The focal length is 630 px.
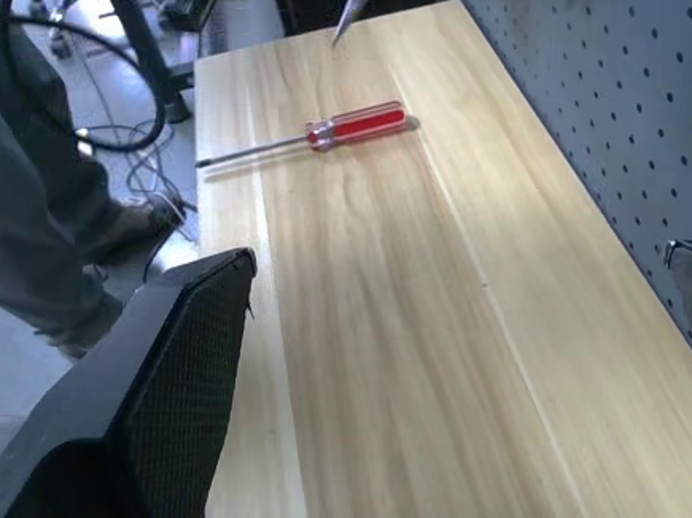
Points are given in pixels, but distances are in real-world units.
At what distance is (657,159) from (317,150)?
10.80 inches

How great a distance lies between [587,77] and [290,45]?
34.3 cm

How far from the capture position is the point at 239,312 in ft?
0.330

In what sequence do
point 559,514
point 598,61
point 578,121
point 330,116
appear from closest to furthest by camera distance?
point 559,514
point 598,61
point 578,121
point 330,116

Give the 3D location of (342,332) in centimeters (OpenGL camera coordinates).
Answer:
(-0.1, -4.6, -40.1)

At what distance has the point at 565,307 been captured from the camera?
1.243 feet

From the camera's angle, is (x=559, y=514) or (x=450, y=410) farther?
(x=450, y=410)

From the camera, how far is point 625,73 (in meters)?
0.329

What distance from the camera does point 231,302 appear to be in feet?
0.318

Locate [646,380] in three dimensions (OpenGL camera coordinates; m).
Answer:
(0.168, -0.068, -0.340)

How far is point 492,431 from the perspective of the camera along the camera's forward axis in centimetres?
34.4

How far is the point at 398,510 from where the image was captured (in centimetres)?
33.0

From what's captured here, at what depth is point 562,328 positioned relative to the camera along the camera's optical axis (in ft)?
1.218

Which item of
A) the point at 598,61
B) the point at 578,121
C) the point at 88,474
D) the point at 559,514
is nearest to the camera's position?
the point at 88,474

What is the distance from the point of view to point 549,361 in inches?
14.20

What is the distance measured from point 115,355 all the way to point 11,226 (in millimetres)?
904

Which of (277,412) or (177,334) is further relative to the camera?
(277,412)

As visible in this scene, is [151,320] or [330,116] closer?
[151,320]

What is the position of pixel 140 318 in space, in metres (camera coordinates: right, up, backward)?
(-0.025, -0.007, -0.079)

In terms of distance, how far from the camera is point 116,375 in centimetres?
7.0

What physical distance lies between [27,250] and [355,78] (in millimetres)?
589

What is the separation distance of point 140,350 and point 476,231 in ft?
1.234

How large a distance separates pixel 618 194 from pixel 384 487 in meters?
0.225
